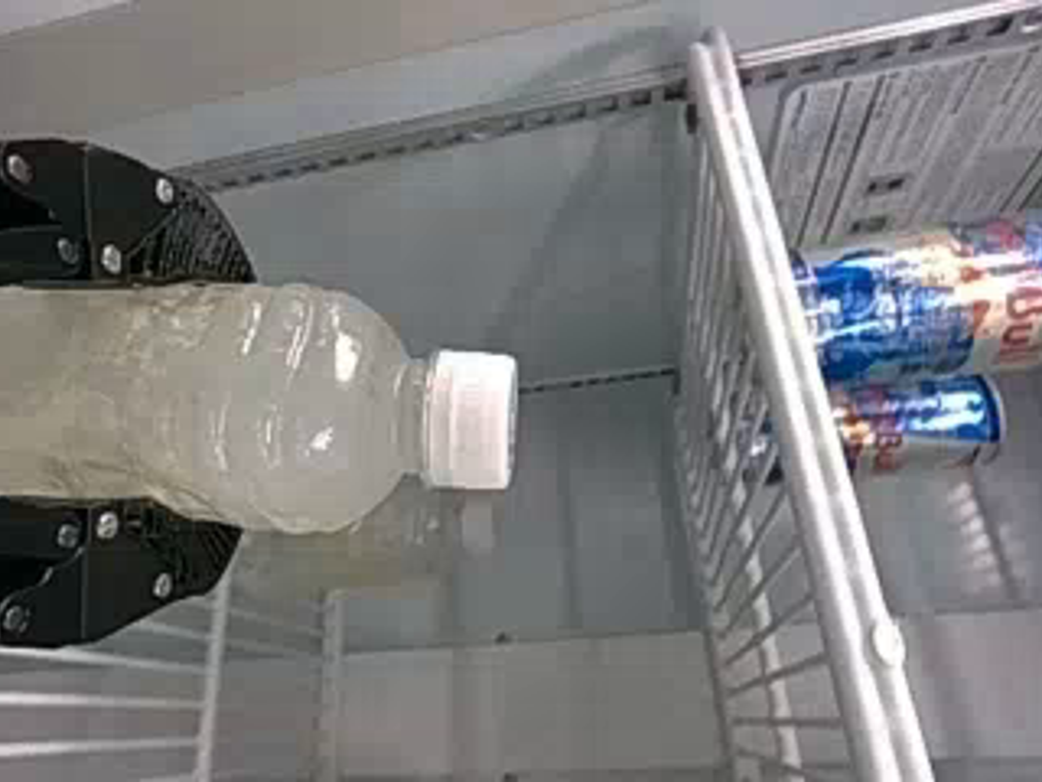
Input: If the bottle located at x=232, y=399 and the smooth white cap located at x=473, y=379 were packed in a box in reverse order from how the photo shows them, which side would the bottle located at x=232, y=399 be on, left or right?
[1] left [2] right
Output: 2
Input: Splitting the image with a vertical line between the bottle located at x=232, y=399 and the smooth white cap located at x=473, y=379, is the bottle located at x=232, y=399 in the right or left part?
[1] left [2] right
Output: 1
